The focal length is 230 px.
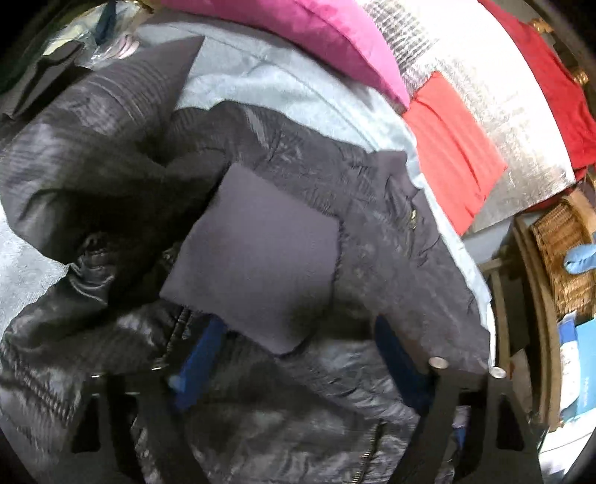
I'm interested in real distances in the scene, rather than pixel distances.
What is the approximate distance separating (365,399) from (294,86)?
32.3cm

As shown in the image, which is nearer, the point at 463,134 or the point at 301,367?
the point at 301,367

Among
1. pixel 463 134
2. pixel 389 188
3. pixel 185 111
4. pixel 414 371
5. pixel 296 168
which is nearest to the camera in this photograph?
pixel 414 371

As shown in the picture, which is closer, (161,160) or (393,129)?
(161,160)

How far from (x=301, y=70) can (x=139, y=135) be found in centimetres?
23.6

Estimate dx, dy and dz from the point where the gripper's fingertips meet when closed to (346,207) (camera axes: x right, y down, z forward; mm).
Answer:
(44, -76, 73)

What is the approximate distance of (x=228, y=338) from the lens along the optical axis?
11.1 centimetres

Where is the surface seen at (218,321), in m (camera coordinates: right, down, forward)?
(-0.036, 0.031, 0.095)

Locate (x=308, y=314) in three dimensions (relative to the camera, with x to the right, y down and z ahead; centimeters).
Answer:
(0.6, 3.5, 12.6)

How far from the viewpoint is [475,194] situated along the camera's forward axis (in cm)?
53.9

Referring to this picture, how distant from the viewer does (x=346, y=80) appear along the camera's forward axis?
0.258 metres

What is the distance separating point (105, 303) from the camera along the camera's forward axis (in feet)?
0.252

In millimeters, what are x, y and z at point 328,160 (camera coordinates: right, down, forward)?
(31, -97, 225)

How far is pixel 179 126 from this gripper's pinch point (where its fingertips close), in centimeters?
15.5

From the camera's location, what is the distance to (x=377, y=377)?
119 millimetres

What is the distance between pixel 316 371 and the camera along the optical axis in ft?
0.382

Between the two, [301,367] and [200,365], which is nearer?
[200,365]

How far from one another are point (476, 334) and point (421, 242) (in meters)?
0.173

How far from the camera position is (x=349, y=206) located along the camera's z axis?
0.679 ft

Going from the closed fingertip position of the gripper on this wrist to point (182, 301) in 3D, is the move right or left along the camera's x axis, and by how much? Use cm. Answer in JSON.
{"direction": "left", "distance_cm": 5.6}

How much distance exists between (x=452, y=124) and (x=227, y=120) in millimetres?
724

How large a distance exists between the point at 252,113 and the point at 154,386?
0.214 meters

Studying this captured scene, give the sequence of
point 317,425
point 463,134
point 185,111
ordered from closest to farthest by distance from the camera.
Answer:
1. point 317,425
2. point 185,111
3. point 463,134

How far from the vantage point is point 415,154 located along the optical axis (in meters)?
0.381

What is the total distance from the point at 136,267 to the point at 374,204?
22.9cm

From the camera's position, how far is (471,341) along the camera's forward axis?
234 millimetres

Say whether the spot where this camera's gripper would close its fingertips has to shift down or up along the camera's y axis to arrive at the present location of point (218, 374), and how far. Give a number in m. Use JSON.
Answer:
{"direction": "down", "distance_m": 0.027}
